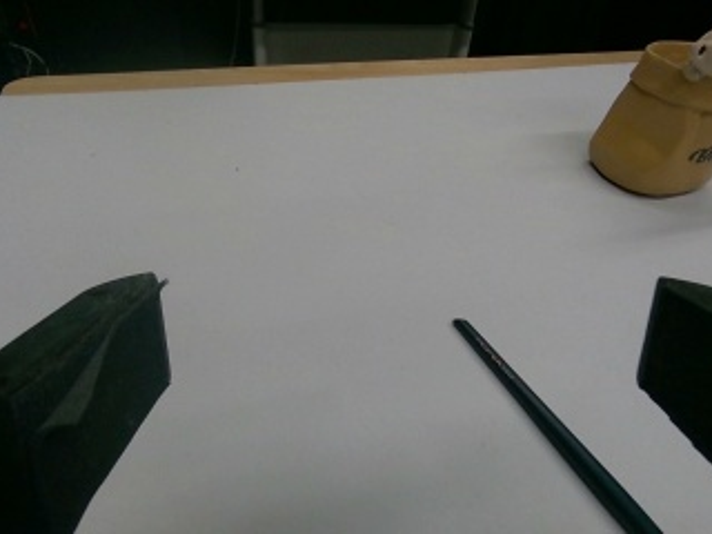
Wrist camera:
1. Under 0.1 m from the camera, point <156, 194>?
Nope.
2. Tell me the distance from the camera to point <706, 419>. I need it in m. Use a full sentence.
The distance between the lens and point <706, 419> is 0.078 m.
3. Need depth of point <181, 472> from the camera. I need it in m. Use a full sentence.
Point <181, 472> sits 0.157 m from the camera.
4. How much deeper does point <492, 354> sit in the image than point <537, 443> (m)? Use a full sentence.
Subtracting the depth of point <537, 443> from that of point <492, 354> gives 0.027 m.
5. Point <21, 161> or point <379, 288>: which one is nearer the camera? Use a full sentence.
Looking at point <21, 161> and point <379, 288>, what sits nearer the lens is point <379, 288>.
